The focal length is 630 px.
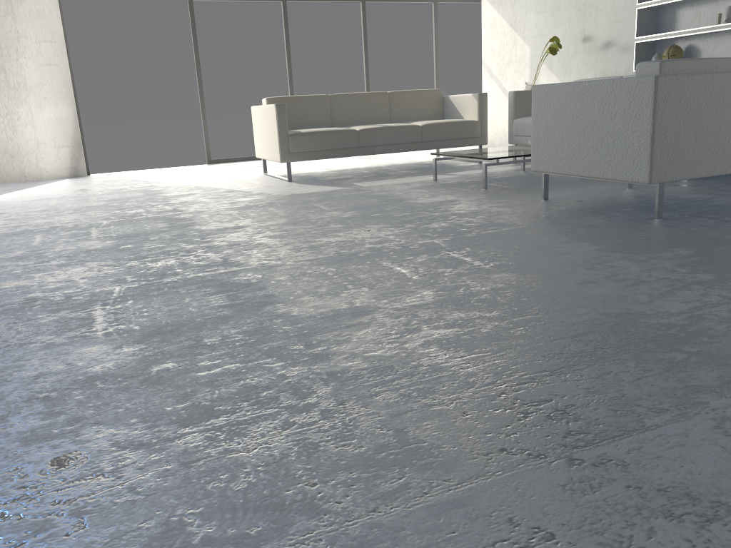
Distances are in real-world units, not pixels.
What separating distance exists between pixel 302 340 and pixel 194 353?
25 centimetres

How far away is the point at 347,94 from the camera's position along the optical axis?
18.2ft

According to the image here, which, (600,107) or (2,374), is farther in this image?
(600,107)

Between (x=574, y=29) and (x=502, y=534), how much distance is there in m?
5.74

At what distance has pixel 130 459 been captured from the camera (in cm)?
104

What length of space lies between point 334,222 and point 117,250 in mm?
989

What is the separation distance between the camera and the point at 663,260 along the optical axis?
2.05 meters

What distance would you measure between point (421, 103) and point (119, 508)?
17.6 feet

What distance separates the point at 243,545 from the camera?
2.68ft

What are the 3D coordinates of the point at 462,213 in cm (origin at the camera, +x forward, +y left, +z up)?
(312, -48, 30)

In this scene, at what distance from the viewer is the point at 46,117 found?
20.5ft

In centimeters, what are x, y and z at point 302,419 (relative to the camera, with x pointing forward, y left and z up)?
(114, 11, -26)

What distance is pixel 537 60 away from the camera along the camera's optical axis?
6.19 meters

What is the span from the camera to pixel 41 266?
249 cm

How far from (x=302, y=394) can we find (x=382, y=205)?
7.80ft

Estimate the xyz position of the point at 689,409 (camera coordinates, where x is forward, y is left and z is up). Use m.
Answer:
(1.09, -0.56, -0.24)

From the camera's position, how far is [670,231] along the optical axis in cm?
247

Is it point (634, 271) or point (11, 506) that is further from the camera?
point (634, 271)

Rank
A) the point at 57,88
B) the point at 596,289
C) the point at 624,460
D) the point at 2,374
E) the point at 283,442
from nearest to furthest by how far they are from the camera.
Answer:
the point at 624,460
the point at 283,442
the point at 2,374
the point at 596,289
the point at 57,88

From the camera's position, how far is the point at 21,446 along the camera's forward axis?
3.61 feet

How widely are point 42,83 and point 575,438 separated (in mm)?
6570

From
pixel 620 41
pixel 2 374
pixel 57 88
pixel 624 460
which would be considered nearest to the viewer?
pixel 624 460

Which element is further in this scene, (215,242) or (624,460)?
(215,242)
